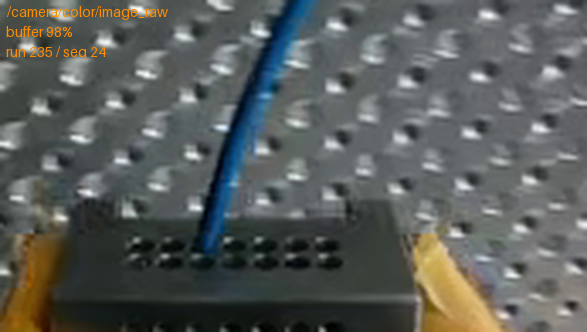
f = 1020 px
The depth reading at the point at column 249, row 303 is 11 cm.
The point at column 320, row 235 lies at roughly 12 cm from the camera.
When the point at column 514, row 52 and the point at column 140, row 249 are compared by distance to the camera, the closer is the point at column 140, row 249.
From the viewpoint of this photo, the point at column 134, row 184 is 29 cm away.
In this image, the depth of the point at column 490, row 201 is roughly 32 cm.
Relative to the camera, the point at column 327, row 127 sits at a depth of 29 cm.
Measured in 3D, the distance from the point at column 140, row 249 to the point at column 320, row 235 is 2 cm.
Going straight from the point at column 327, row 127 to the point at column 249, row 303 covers 18 cm.
